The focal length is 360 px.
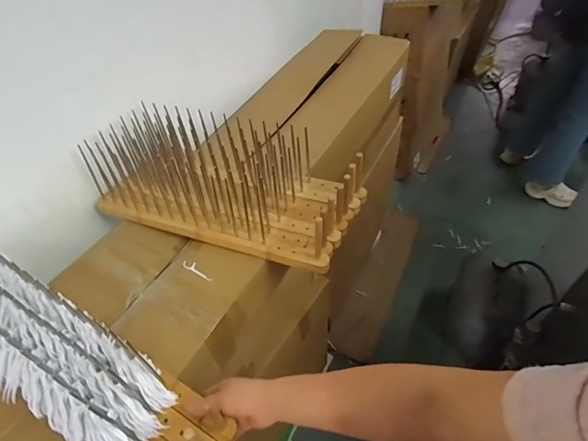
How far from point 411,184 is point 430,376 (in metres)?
2.06

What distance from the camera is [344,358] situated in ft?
4.87

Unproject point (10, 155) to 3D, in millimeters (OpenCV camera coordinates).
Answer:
(-695, -158, 887)

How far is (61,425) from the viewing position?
415 millimetres

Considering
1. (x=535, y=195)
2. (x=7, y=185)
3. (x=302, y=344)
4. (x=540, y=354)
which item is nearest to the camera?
(x=7, y=185)

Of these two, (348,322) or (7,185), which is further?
(348,322)

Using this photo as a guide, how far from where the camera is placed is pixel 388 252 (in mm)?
1704

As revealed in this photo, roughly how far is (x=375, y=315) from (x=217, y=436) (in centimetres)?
125.8

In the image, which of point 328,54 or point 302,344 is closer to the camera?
point 328,54

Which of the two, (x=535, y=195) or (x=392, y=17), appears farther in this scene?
(x=535, y=195)

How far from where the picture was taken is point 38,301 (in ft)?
1.71

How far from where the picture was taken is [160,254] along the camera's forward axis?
68.8 cm

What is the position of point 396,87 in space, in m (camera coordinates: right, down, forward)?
(0.345, -0.447, 1.215)

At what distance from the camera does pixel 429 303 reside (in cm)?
163.5

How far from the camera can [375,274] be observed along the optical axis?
1664 millimetres

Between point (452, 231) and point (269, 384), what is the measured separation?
171.4cm

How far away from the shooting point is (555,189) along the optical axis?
6.590ft

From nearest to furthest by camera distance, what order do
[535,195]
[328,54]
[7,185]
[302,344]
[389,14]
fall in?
[7,185] < [328,54] < [302,344] < [389,14] < [535,195]

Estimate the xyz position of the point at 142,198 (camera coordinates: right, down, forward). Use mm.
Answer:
(-301, -43, 720)

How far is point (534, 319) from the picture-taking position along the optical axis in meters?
1.06

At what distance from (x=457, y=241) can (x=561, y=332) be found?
91.9cm

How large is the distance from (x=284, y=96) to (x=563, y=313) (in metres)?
1.11

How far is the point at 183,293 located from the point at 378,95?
88.4cm
